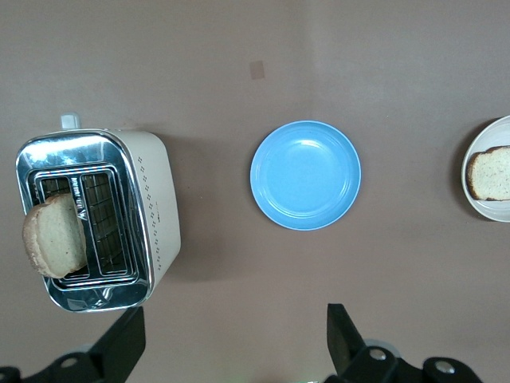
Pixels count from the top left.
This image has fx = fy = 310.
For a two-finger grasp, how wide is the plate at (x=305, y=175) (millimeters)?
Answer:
199
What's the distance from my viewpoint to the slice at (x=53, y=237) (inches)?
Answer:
15.1
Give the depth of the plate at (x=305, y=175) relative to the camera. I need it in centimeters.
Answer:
56.6
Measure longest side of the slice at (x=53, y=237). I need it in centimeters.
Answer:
9.5
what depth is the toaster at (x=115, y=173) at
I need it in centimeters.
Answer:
39.1
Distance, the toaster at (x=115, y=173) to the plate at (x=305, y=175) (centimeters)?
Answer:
32.0
